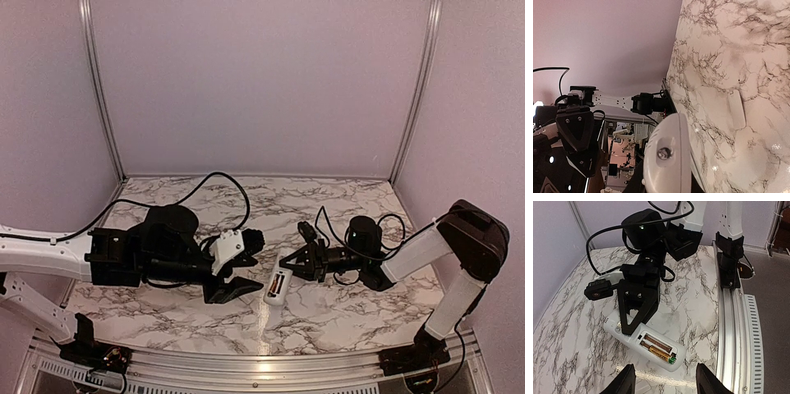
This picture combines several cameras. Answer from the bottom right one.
Query: If I'm looking through this camera, how far away is the batteries located at <660, 353>?
Result: 18.4 cm
Query: I want to know how far the spot at pixel <576, 347> is from the metal rail located at <730, 321>.
Result: 45.8 cm
Query: If you measured straight from the spot at pixel <694, 367> to the batteries located at <660, 353> with a ruler, what would you get?
Result: 14.4 cm
Query: From this vantage point, how far off is the metal rail located at <730, 321>?
Result: 33.6 cm
Query: Camera distance of the spot at pixel <775, 352>?
Result: 25.6 cm
